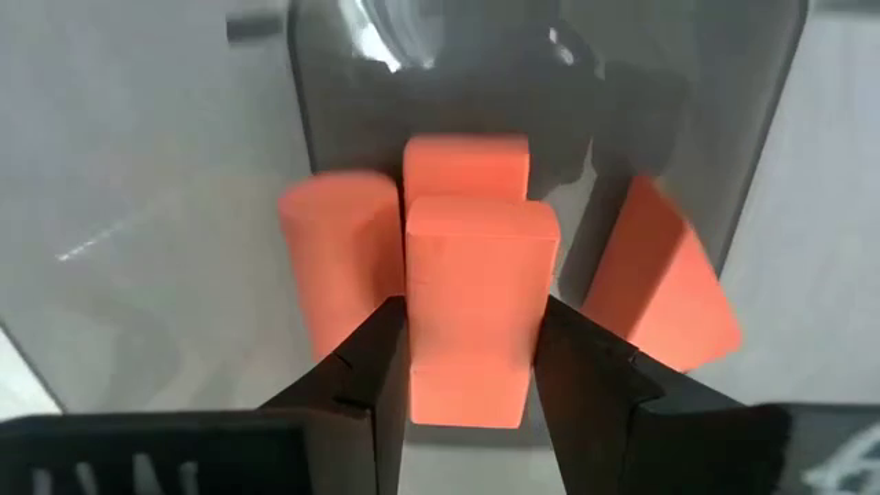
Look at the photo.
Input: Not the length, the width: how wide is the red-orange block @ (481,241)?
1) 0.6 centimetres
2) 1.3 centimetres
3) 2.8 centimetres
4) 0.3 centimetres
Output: 3) 2.8 centimetres
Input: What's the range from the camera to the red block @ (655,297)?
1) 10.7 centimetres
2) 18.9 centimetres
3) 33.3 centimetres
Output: 1) 10.7 centimetres
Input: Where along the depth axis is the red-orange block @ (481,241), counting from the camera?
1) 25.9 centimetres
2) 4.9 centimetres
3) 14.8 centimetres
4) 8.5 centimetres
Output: 4) 8.5 centimetres
